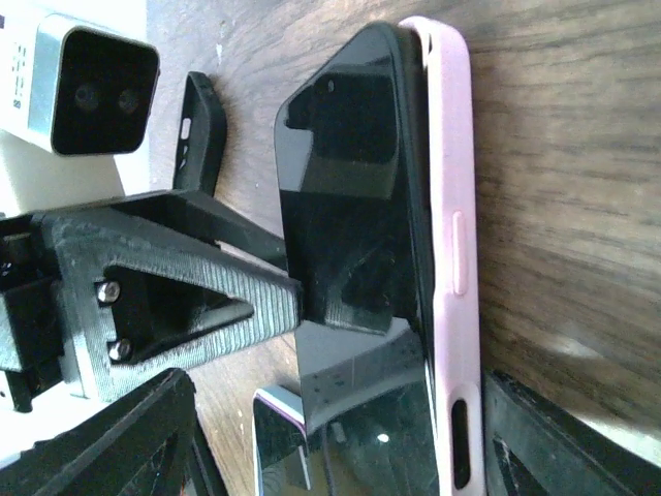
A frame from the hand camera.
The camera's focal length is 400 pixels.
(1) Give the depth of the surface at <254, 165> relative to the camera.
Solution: The camera is 224 millimeters from the surface at <254, 165>.
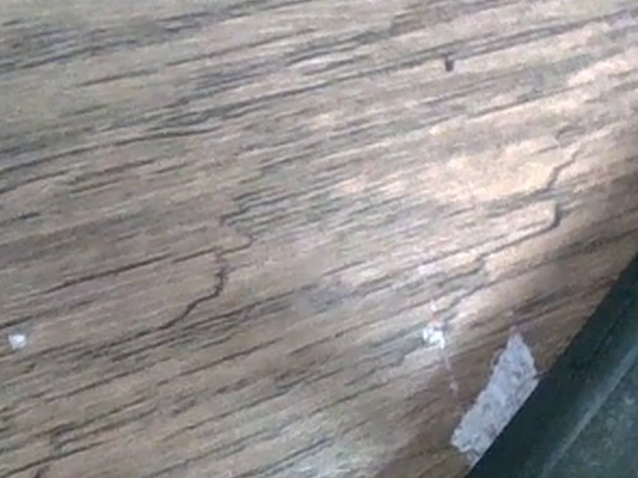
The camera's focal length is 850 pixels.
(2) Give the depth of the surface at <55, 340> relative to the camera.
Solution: The camera is 93 millimeters from the surface at <55, 340>.
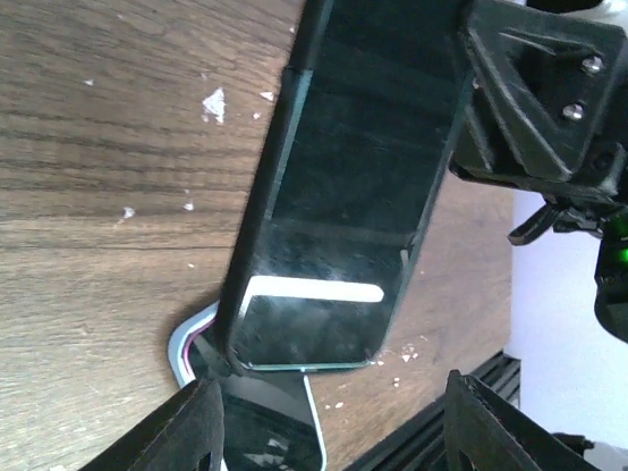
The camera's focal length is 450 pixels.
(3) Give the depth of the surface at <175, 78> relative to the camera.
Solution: The camera is 223 millimeters from the surface at <175, 78>.
